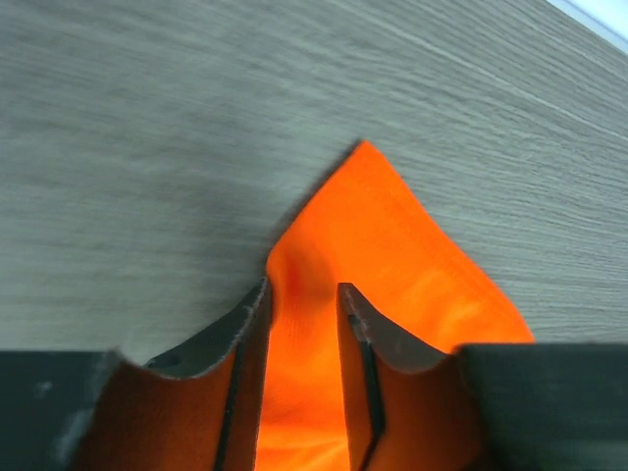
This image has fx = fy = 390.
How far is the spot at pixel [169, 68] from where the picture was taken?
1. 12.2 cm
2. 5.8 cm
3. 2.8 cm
1. 12.2 cm
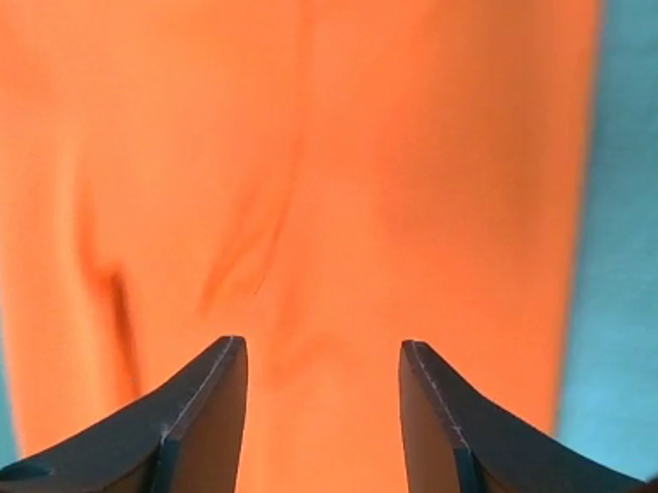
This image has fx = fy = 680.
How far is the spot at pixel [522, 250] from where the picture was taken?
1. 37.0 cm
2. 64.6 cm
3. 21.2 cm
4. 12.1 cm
3. 21.2 cm
